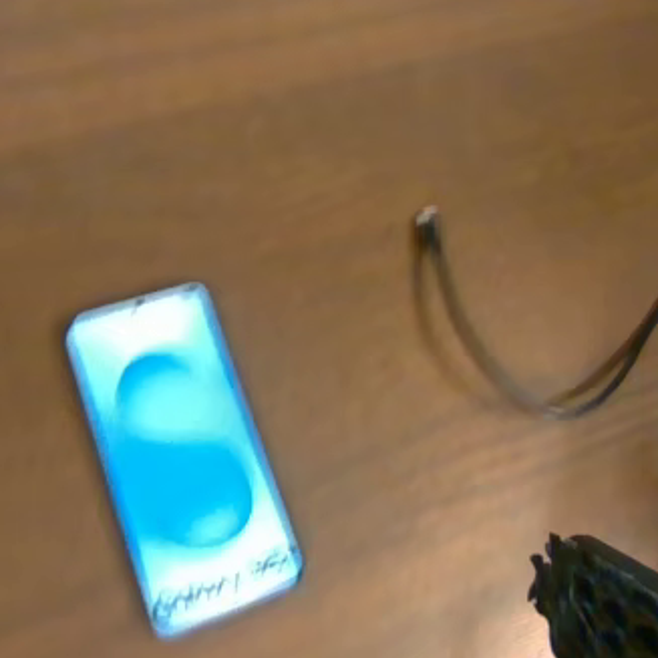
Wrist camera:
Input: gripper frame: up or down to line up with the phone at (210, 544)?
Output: down
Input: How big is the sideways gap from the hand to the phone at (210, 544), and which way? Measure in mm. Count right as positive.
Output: -22
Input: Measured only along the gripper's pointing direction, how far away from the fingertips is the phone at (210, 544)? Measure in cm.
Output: 16.5
